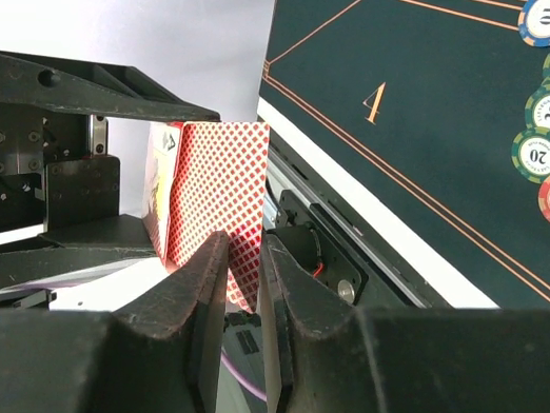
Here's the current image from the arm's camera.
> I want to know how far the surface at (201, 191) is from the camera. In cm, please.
roughly 16.0 centimetres
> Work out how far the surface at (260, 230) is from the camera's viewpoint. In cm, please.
roughly 13.6 centimetres
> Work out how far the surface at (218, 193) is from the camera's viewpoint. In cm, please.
roughly 15.1 centimetres
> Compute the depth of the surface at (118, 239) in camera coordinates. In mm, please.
roughly 217 millimetres
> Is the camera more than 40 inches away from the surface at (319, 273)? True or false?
false
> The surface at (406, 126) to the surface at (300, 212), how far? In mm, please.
roughly 214 millimetres
